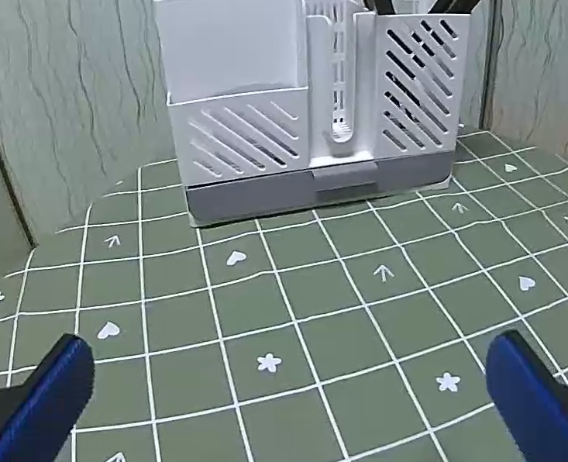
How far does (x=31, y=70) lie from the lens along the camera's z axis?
709mm

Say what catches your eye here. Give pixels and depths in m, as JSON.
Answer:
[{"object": "white slotted utensil holder", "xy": [315, 107], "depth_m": 0.356}]

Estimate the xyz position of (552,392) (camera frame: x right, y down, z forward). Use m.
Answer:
(0.054, 0.033, 0.081)

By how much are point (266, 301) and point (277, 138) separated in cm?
12.4

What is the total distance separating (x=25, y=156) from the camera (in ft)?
2.669

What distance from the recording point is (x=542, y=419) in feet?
0.263

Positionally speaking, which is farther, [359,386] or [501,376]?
[359,386]

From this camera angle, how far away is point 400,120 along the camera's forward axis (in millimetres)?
370

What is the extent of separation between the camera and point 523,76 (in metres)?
0.680

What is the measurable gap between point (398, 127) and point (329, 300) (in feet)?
0.511

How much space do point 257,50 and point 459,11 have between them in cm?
15.9

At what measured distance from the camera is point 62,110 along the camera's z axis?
2.484 feet

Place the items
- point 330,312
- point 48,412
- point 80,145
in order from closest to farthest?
1. point 48,412
2. point 330,312
3. point 80,145

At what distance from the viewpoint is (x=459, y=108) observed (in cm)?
37.3

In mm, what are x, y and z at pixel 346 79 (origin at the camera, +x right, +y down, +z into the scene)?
(47, -114, 345)

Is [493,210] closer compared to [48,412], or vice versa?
[48,412]

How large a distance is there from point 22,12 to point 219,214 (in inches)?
22.68

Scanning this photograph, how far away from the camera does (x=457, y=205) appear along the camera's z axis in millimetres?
394
